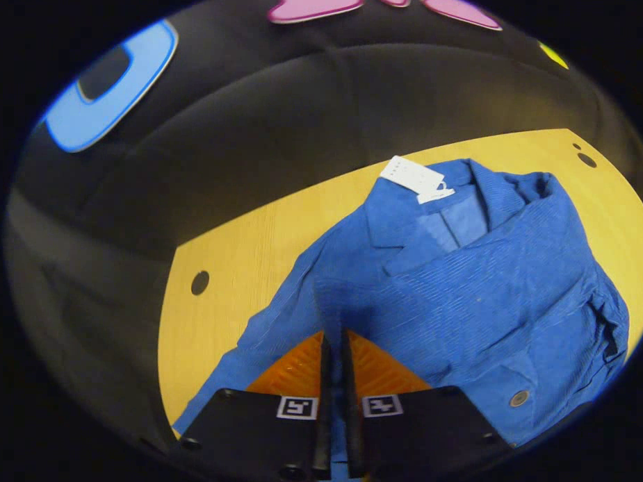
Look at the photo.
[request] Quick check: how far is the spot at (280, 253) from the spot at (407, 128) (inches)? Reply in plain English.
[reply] The straight-line distance between the spot at (280, 253) and the spot at (407, 128) is 12.6 in.
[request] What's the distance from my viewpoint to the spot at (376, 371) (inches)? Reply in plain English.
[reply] The spot at (376, 371) appears at a camera distance of 3.3 in.
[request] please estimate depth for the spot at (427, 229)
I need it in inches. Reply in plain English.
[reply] The estimated depth of the spot at (427, 229) from the camera is 10.3 in.
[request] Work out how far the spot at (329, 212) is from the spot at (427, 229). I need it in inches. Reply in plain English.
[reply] The estimated distance from the spot at (427, 229) to the spot at (329, 212) is 6.3 in.
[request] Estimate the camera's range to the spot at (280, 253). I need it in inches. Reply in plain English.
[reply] The depth of the spot at (280, 253) is 13.6 in.
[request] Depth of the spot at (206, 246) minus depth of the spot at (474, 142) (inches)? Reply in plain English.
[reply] The depth of the spot at (206, 246) minus the depth of the spot at (474, 142) comes out to 4.7 in.
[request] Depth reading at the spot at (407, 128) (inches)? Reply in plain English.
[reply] In camera coordinates, the spot at (407, 128) has a depth of 12.5 in.
